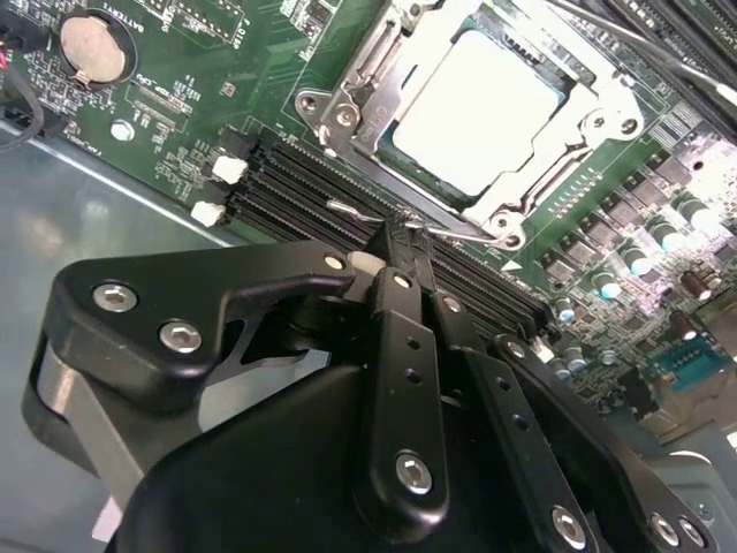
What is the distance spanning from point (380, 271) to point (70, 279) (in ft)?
0.237

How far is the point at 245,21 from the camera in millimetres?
142

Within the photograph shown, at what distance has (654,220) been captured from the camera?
0.174 meters

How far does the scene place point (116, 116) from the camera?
6.39 inches

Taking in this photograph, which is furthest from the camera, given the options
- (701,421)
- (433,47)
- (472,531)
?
(701,421)

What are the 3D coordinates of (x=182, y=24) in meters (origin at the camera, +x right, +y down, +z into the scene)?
(-0.058, -0.079, 0.144)

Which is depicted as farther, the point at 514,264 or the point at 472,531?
the point at 514,264

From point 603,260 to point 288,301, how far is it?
0.463ft

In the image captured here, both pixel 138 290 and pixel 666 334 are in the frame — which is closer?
pixel 138 290

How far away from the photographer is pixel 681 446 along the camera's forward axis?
0.658ft

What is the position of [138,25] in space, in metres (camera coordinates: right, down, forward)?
(-0.073, -0.080, 0.145)

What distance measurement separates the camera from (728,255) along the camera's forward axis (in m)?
0.180

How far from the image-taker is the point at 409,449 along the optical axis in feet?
0.216

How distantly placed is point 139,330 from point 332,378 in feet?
0.109

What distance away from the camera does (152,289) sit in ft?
0.248

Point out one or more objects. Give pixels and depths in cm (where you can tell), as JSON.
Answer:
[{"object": "thin wire locking lever", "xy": [342, 207]}, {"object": "cpu cover", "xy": [403, 69], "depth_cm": 14.2}]

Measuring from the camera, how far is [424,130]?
0.151 metres

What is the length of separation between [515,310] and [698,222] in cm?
7.5
